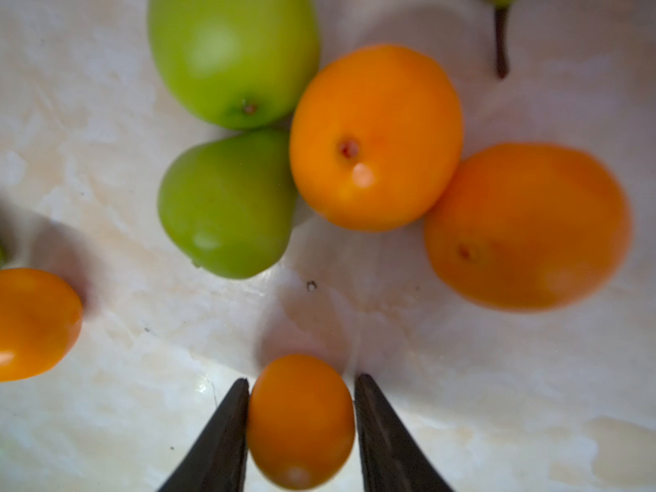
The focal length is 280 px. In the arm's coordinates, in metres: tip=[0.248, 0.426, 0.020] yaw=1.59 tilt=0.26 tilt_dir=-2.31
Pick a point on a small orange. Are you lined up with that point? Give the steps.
Small orange: pixel (300, 435)
Spot straight below the gripper: (301, 392)
Offset right in the picture ≈ 0.004 m
Offset up in the picture ≈ 0.009 m, ignoring height (the point only appears below the landing spot because of the viewpoint)
Picture right, in the arm's axes = (cos(yaw), sin(yaw)) = (cos(1.59), sin(1.59)) = (-0.019, 1.000)
Picture up, in the arm's axes = (-sin(yaw), cos(yaw)) = (-1.000, -0.019)
Move = offset right × picture right + offset up × picture up = 0.004 × (-0.019, 1.000) + 0.009 × (-1.000, -0.019) = (-0.009, 0.004) m
Target = tip + move = (0.248, 0.426) + (-0.009, 0.004) = (0.239, 0.430) m
Distance to move = √((-0.009)² + 0.004²) = 0.010 m
Lined up (within 0.02 m)? 0.010 < 0.02, so yes
